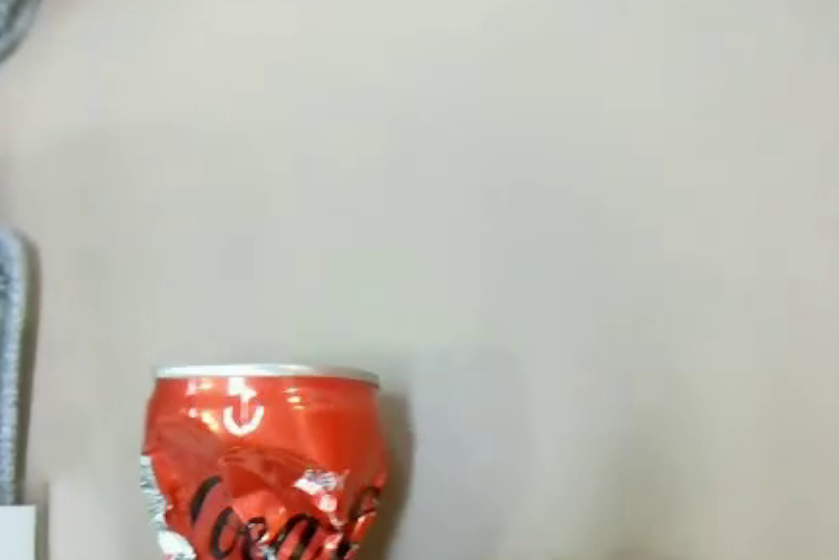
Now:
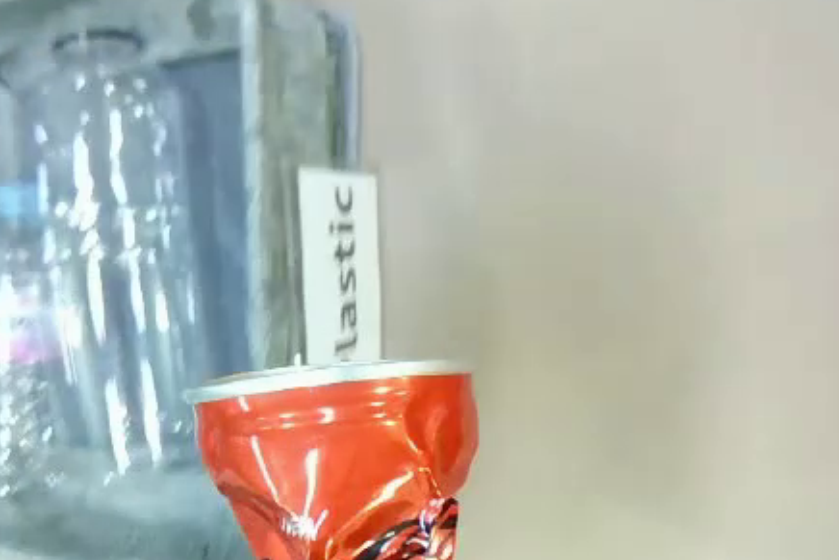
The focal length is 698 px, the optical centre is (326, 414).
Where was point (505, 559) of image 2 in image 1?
out of view
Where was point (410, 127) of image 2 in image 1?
[87, 426]
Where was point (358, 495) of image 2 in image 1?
moved
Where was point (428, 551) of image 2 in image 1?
moved
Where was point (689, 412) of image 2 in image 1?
out of view
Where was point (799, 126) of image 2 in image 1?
[833, 383]
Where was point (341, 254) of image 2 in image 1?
out of view
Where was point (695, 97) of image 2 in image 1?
[608, 346]
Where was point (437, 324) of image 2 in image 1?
out of view
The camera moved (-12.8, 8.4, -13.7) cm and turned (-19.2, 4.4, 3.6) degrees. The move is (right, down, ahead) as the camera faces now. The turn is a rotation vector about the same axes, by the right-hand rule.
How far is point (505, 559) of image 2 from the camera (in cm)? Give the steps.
Same point in image 1: out of view, so can't triangulate
Estimated depth: about 37.4 cm
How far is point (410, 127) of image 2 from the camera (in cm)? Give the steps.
Same point in image 1: (87, 426)
Lens distortion: too large to triangulate
Estimated depth: about 31.9 cm
